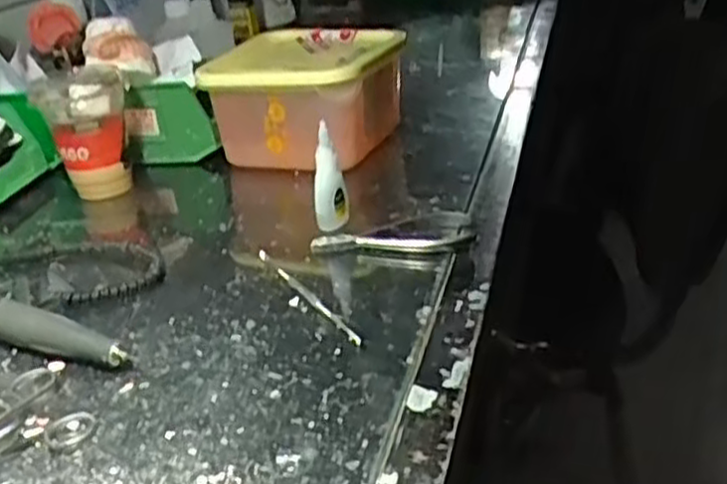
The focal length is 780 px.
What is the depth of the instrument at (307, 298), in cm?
55.9
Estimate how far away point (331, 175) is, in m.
0.63
